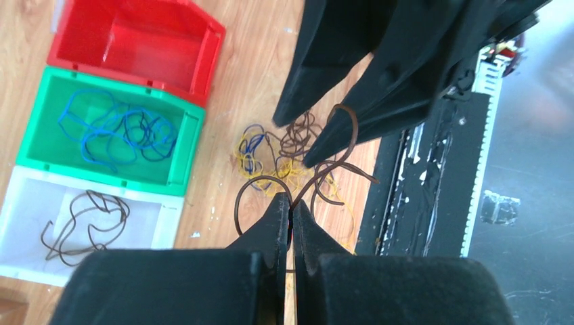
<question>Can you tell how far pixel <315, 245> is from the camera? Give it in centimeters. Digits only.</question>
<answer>8.4</answer>
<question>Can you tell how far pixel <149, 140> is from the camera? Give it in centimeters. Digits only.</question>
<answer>41.0</answer>
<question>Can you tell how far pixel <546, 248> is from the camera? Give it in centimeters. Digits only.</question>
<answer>43.9</answer>
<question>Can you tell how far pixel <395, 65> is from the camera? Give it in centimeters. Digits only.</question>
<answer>12.0</answer>
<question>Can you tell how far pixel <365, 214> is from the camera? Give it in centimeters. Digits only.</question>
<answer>43.2</answer>
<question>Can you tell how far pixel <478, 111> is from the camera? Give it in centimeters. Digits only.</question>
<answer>44.9</answer>
